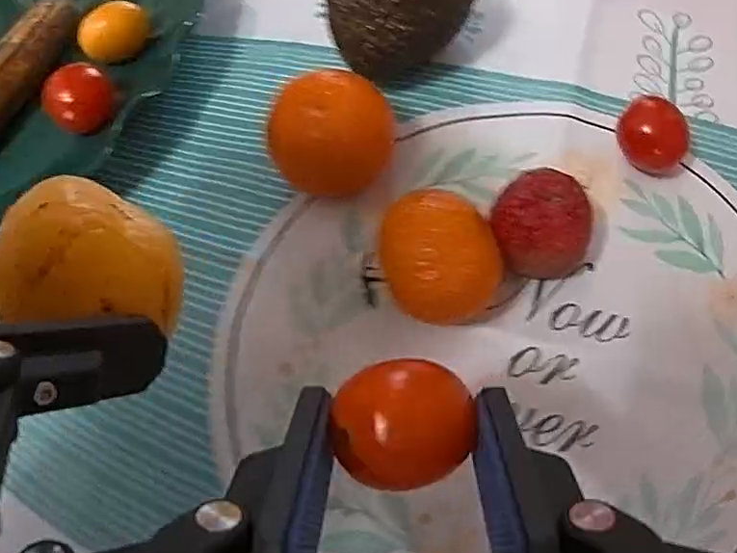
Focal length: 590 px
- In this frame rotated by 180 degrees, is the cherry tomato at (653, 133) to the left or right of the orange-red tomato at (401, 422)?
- Left.
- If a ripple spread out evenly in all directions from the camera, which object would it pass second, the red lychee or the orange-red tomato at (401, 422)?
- The red lychee.
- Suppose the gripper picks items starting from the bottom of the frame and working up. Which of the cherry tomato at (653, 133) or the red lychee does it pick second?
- The cherry tomato.
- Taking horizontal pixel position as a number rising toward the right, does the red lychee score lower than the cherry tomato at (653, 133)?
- Yes.
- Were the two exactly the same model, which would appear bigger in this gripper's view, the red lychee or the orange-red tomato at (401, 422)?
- The orange-red tomato.
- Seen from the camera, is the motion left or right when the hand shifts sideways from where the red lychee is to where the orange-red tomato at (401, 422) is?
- Left.
